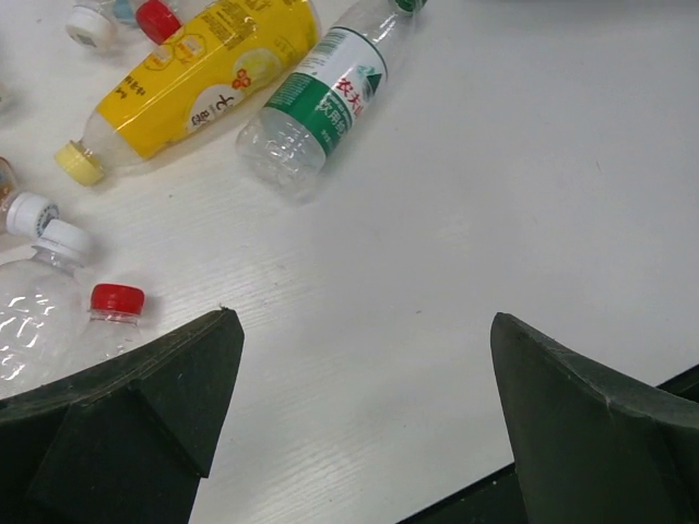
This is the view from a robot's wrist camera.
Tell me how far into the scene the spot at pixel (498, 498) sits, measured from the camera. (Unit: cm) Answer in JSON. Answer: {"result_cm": 37.5}
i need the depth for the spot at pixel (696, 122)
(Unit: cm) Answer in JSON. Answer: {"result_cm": 48.5}
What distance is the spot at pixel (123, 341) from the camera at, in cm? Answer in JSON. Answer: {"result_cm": 33.0}
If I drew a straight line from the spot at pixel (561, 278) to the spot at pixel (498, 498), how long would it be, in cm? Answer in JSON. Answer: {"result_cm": 19.8}
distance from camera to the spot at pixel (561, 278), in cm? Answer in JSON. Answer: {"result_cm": 42.3}
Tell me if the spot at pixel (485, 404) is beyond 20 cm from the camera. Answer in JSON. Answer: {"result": true}
